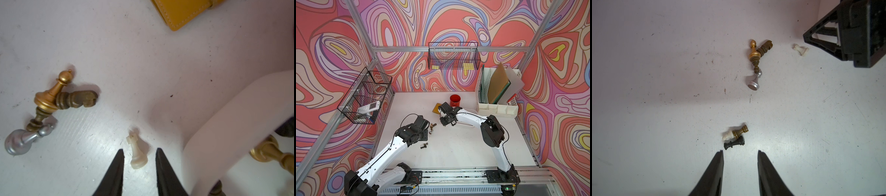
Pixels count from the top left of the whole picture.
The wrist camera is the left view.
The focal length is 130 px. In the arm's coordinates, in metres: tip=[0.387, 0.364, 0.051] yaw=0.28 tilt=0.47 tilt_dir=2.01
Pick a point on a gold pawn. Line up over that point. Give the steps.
Gold pawn: at (53, 92)
Going straight down, the gripper lands at: (144, 134)
Error right in the image ≈ -0.092 m
Error up in the image ≈ 0.041 m
Image right, in the arm's axes = (cos(yaw), sin(yaw)) = (cos(0.28), sin(0.28)) = (0.961, 0.276)
Image up, in the arm's axes = (-sin(yaw), cos(yaw)) = (-0.276, 0.961)
Move = error right · image right + error up · image up = -0.092 · (0.961, 0.276) + 0.041 · (-0.276, 0.961) = (-0.100, 0.014) m
Target = tip + move = (0.387, 0.364) + (-0.100, 0.014) = (0.287, 0.378) m
Distance to move = √((-0.100)² + 0.014²) = 0.101 m
Already lined up (within 0.02 m)? 0.101 ≥ 0.02, so no
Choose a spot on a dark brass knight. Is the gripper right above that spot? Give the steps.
Dark brass knight: at (76, 99)
Going straight down, the gripper lands at: (144, 134)
Error right in the image ≈ -0.069 m
Error up in the image ≈ 0.035 m
Image right, in the arm's axes = (cos(yaw), sin(yaw)) = (cos(0.28), sin(0.28)) = (0.961, 0.276)
Image up, in the arm's axes = (-sin(yaw), cos(yaw)) = (-0.276, 0.961)
Move = error right · image right + error up · image up = -0.069 · (0.961, 0.276) + 0.035 · (-0.276, 0.961) = (-0.076, 0.015) m
Target = tip + move = (0.387, 0.364) + (-0.076, 0.015) = (0.311, 0.379) m
Distance to move = √((-0.076)² + 0.015²) = 0.077 m
Lined up (within 0.02 m)? 0.077 ≥ 0.02, so no
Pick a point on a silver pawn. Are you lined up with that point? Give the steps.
Silver pawn: at (24, 140)
Going straight down, the gripper lands at: (144, 134)
Error right in the image ≈ -0.126 m
Error up in the image ≈ -0.007 m
Image right, in the arm's axes = (cos(yaw), sin(yaw)) = (cos(0.28), sin(0.28)) = (0.961, 0.276)
Image up, in the arm's axes = (-sin(yaw), cos(yaw)) = (-0.276, 0.961)
Move = error right · image right + error up · image up = -0.126 · (0.961, 0.276) + (-0.007) · (-0.276, 0.961) = (-0.119, -0.042) m
Target = tip + move = (0.387, 0.364) + (-0.119, -0.042) = (0.268, 0.322) m
Distance to move = √((-0.119)² + (-0.042)²) = 0.126 m
Lined up (within 0.02 m)? 0.126 ≥ 0.02, so no
